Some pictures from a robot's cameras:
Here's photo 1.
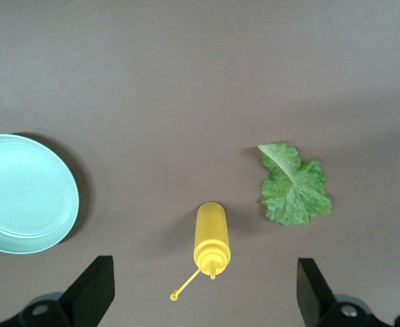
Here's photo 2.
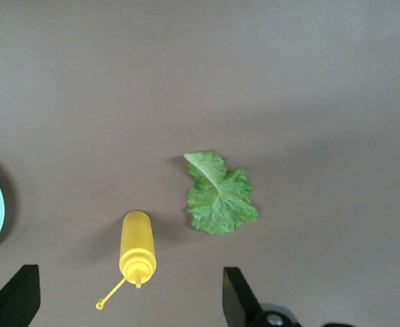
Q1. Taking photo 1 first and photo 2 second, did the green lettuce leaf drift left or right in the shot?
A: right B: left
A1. B: left

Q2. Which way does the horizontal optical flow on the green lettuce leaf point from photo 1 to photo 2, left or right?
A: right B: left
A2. B: left

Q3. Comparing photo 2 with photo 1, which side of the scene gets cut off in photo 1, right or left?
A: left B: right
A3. B: right

